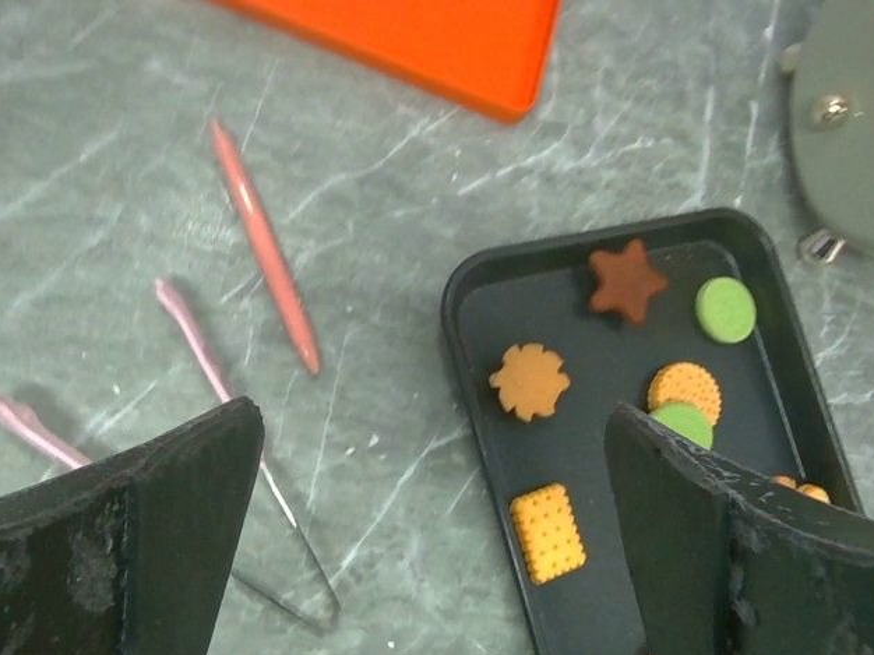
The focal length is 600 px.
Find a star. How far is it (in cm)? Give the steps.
Position in the image: (631, 280)
Endpoints: (628, 242), (628, 321)
Apparent span = 321 - 242 = 79 px
Physical span ~ 4.9 cm
Depth = focal length * physical span / apparent span = 600 * 4.9 / 79 = 37.2 cm
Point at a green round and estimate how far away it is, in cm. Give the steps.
Position in the image: (725, 307)
Endpoints: (726, 277), (726, 342)
Apparent span = 342 - 277 = 65 px
Physical span ~ 4.4 cm
Depth = focal length * physical span / apparent span = 600 * 4.4 / 65 = 40.6 cm
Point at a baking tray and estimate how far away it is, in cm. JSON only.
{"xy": [520, 289], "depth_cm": 36.1}
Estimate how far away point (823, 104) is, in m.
0.39
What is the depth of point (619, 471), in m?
0.14
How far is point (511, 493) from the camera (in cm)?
33.5
